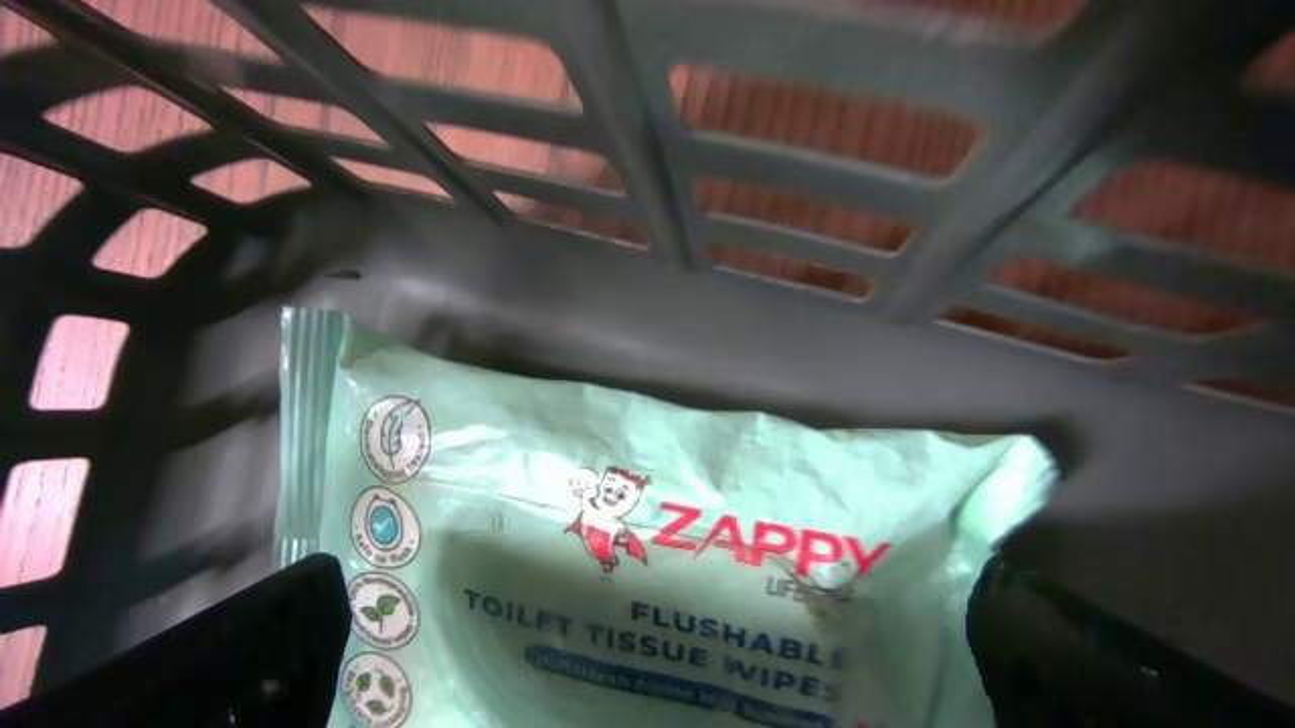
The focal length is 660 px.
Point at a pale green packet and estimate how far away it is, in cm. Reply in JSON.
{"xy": [636, 563], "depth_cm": 9.7}
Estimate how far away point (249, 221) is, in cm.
13.2
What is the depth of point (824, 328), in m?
0.120
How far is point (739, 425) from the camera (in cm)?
10.1
